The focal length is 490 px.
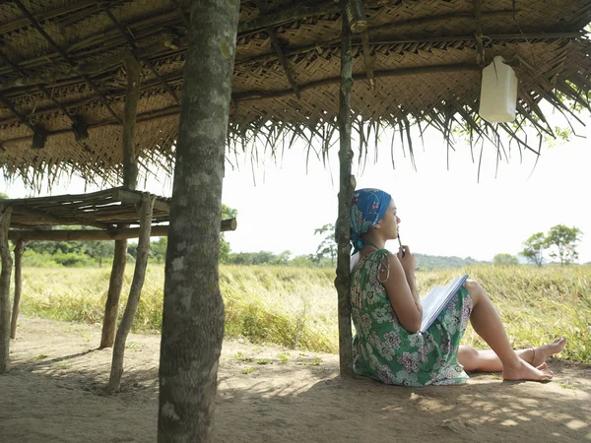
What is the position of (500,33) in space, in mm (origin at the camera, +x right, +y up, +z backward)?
(1216, 1111, -2873)

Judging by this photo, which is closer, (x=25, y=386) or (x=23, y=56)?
(x=25, y=386)

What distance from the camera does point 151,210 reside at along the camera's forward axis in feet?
9.62

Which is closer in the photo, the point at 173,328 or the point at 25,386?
the point at 173,328

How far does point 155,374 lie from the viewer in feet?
10.5

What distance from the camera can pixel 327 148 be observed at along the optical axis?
146 inches

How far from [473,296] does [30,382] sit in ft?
8.53

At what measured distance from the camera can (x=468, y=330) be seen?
16.5 feet

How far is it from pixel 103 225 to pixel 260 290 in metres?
3.57

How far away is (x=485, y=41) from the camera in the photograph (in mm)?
2926

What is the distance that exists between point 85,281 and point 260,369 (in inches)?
310

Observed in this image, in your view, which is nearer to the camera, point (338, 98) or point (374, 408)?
point (374, 408)

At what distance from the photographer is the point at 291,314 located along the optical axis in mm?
5656

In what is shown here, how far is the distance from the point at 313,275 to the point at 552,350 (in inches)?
307

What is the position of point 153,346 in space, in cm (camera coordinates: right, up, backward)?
(-126, -110, -428)

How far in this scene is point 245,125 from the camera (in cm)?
397

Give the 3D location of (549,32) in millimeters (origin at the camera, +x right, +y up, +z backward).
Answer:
(1442, 1072, -2758)

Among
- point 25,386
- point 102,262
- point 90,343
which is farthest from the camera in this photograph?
point 102,262

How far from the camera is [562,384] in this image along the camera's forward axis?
2707mm

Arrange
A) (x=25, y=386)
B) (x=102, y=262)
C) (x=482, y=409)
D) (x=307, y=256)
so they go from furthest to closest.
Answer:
(x=307, y=256) > (x=102, y=262) > (x=25, y=386) > (x=482, y=409)

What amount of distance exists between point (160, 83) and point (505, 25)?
2.57 metres

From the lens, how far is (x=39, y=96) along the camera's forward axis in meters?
4.33

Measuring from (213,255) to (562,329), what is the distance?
3.82 meters
